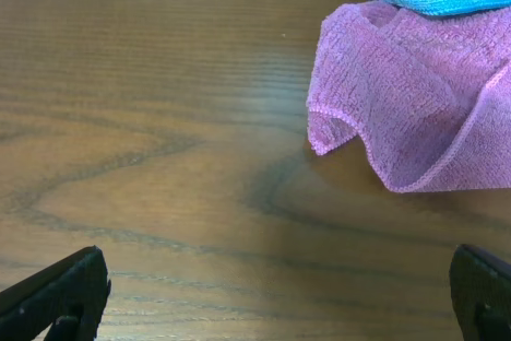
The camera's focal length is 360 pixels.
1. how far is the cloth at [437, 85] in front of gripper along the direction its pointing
5.6 inches
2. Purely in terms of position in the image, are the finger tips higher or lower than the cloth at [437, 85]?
lower
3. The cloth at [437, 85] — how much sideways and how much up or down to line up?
3.9 inches to the right and 0.5 inches up
